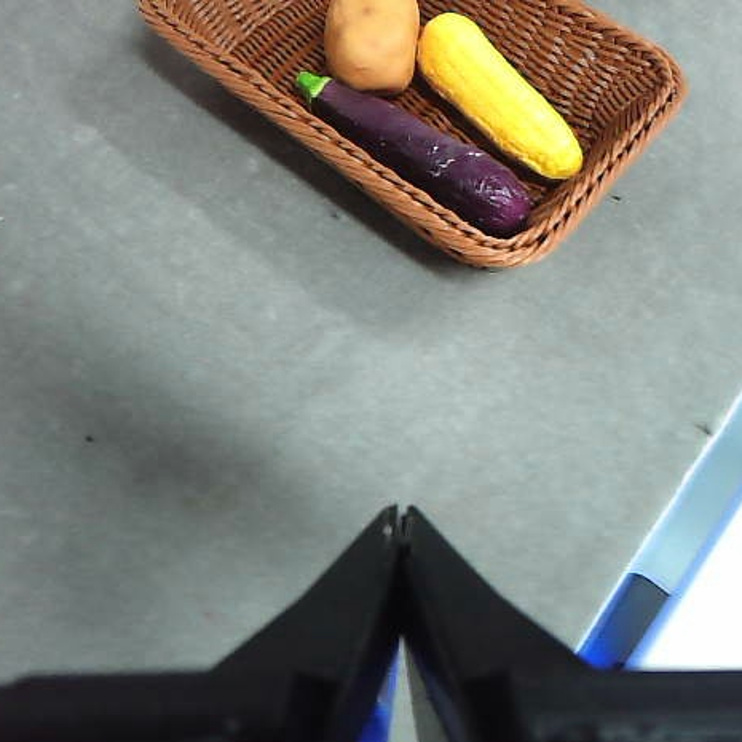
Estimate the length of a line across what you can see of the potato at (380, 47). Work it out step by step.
True size ≈ 5.3 cm
Edges: (326, 47), (415, 47)
Size in the image = 415 - 326 = 89 px
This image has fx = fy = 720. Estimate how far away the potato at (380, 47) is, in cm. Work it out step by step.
Distance from the camera = focal length * true size / size in the image = 720 * 5.3 / 89 = 42.9 cm
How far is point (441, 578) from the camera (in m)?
0.10
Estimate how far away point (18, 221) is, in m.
0.43
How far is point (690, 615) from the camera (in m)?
0.36
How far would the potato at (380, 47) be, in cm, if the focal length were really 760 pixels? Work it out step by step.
Distance from the camera = focal length * true size / size in the image = 760 * 5.3 / 89 = 45.3 cm
